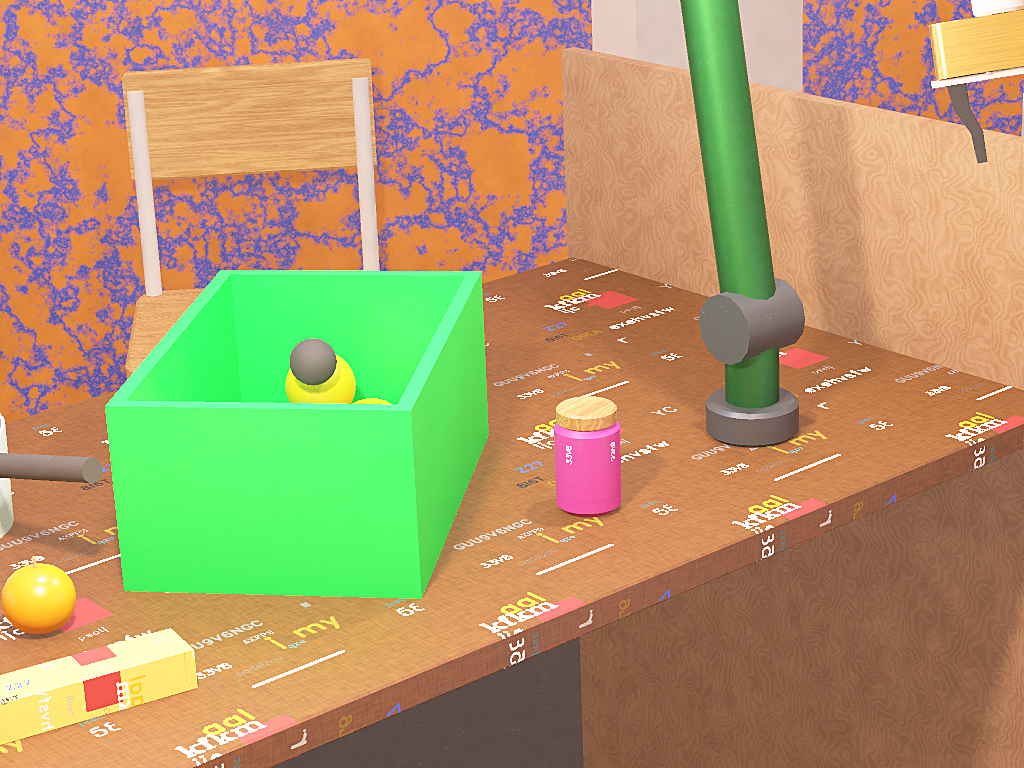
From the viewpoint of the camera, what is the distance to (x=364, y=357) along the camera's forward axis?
2.317 m

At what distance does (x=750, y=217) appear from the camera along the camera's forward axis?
223.6 cm

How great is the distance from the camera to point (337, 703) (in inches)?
71.54

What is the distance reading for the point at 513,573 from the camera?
2.030m

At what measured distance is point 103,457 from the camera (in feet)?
7.623

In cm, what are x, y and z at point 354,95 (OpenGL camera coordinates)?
(-26.8, 49.1, -400.9)

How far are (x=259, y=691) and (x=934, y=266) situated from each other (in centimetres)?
95.4

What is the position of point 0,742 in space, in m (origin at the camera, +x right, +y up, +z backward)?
(-0.385, -0.270, -1.773)

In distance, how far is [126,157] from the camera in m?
4.315

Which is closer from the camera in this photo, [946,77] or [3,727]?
[3,727]

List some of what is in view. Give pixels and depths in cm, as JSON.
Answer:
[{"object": "ball", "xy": [313, 361], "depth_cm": 217.8}]

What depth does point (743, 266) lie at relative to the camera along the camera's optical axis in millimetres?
2244

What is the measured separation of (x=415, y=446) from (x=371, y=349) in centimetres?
37.5

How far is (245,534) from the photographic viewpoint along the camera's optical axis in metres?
1.991

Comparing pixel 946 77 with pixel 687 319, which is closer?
pixel 946 77

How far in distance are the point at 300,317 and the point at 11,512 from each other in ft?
1.127

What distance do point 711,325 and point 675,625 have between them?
2.447 ft

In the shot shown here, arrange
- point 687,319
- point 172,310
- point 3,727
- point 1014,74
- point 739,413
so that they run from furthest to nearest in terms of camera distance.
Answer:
point 172,310 → point 687,319 → point 739,413 → point 1014,74 → point 3,727
